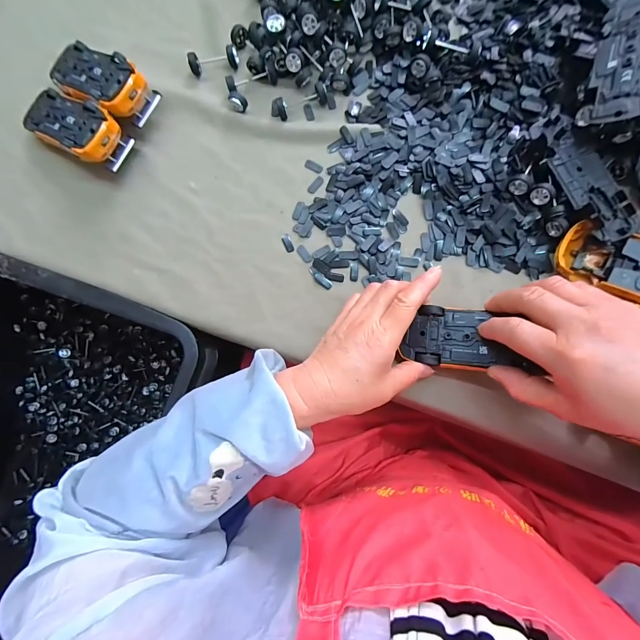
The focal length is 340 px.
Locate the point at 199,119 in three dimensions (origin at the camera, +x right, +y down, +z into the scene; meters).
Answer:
(-0.130, -0.216, 0.363)

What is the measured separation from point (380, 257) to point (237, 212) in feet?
0.51

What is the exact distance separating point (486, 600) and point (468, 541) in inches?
2.03

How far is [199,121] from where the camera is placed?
0.36 m

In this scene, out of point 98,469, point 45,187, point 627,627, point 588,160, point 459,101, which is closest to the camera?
point 627,627

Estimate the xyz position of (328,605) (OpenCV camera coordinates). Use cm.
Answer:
(0.5, 17.2, 20.2)

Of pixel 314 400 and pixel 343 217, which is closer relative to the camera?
pixel 314 400

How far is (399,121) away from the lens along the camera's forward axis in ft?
1.11

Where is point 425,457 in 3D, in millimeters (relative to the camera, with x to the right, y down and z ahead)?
(138, 180, 440)

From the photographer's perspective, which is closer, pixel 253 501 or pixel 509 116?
pixel 509 116

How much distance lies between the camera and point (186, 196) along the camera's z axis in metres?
0.36

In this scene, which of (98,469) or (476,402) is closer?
(98,469)

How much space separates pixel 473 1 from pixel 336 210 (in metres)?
0.27

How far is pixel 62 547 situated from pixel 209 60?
1.539ft

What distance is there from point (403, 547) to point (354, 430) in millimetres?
211

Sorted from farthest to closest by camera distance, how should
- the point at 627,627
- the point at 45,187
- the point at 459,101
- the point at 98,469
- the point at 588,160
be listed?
the point at 45,187 > the point at 459,101 > the point at 588,160 > the point at 98,469 > the point at 627,627

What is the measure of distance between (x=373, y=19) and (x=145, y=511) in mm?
491

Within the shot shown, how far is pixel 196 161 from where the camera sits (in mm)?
362

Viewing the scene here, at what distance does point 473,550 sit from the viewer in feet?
0.73

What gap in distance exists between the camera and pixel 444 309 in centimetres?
29.7

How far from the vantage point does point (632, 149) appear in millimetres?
298

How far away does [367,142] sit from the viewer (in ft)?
1.12

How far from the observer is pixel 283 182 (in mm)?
352
